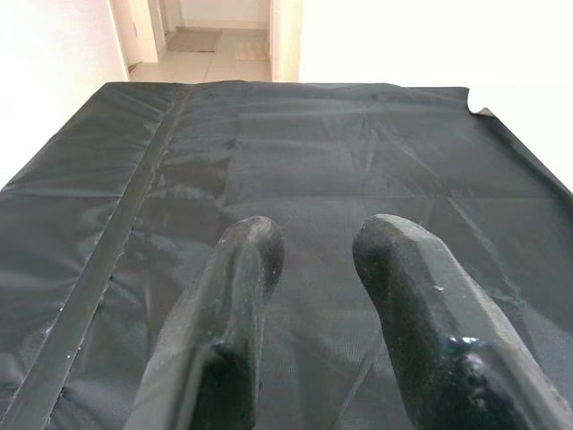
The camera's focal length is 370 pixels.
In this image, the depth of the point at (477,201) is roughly 33.1 cm.
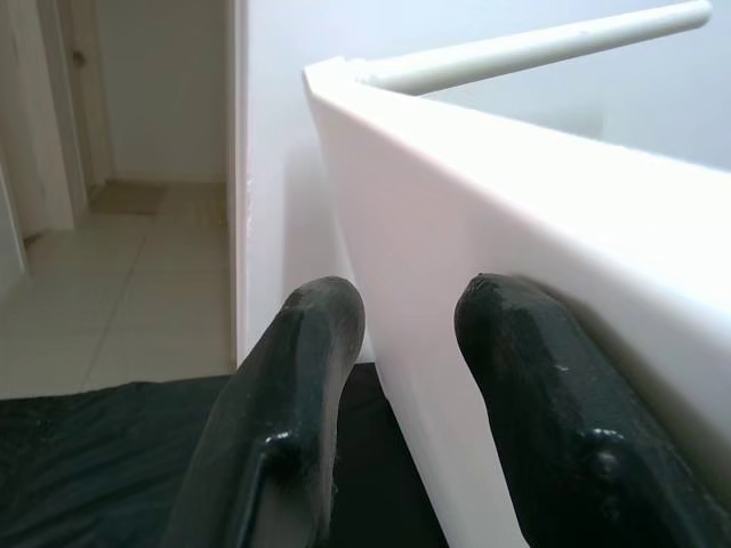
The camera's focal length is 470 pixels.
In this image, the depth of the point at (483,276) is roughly 8.8 cm.
